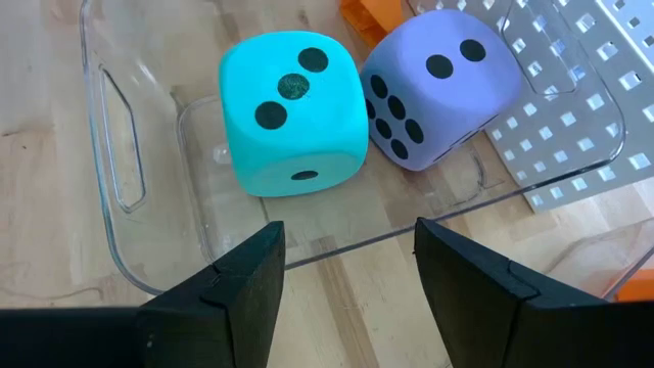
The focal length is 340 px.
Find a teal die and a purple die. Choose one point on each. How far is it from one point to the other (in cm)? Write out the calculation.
Teal die: pixel (291, 91), depth: about 18.5 cm
Purple die: pixel (441, 76), depth: about 19.8 cm
Offset in the image plane: about 8.9 cm
Depth offset = 19.8 - 18.5 = 1.3 cm
Total distance = sqrt(offset in the image plane^2 + depth offset^2) = sqrt(8.9^2 + 1.3^2) = 9.0 cm
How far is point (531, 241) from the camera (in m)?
0.261
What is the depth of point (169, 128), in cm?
25.8
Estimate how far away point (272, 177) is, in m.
0.198
